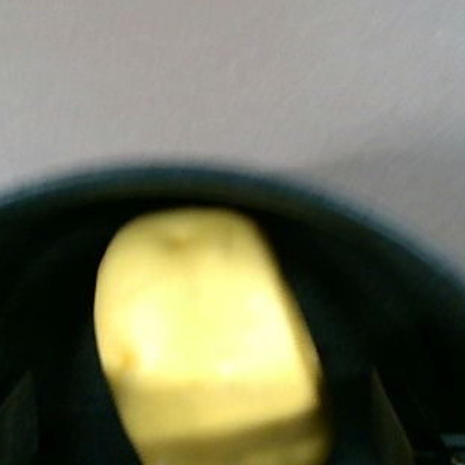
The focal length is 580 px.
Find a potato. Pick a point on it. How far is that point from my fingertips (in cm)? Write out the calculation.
Where the fingertips would meet: at (203, 380), depth ≈ 16.4 cm
Potato: at (204, 360), depth ≈ 13.8 cm
Forward = object depth - fingertip depth = 13.8 - 16.4 = -2.6 cm
Right of the fingertips ≈ 0.2 cm
Down from the fingertips ≈ -1.4 cm
Total distance = √(forward² + right² + down²) = √((-2.6)² + 0.2² + (-1.4)²) = 3.0 cm
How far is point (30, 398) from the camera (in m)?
0.148
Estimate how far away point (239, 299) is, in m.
0.142
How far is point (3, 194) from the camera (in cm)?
20.0
